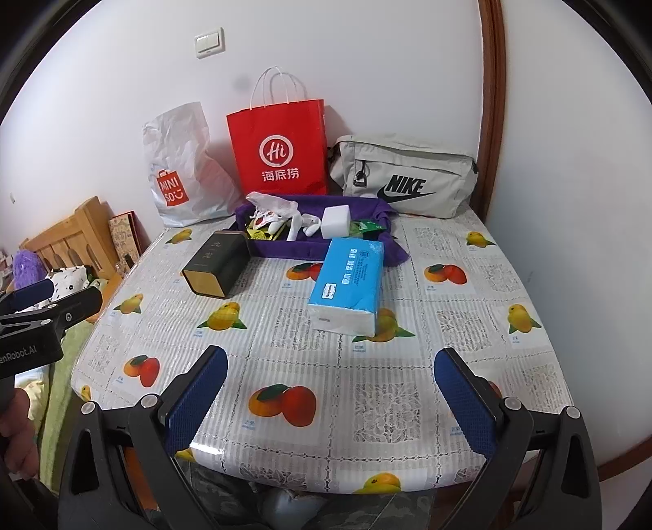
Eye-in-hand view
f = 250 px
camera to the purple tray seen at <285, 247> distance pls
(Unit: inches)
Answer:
18.4 inches
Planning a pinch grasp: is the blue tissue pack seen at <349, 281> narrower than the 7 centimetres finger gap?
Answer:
no
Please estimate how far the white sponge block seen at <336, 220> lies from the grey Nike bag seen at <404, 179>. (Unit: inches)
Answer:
8.5 inches
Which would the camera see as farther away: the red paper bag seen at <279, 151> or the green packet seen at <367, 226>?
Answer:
the red paper bag
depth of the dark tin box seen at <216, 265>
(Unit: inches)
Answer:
15.1 inches
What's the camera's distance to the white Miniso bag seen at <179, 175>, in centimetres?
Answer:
49.3 centimetres
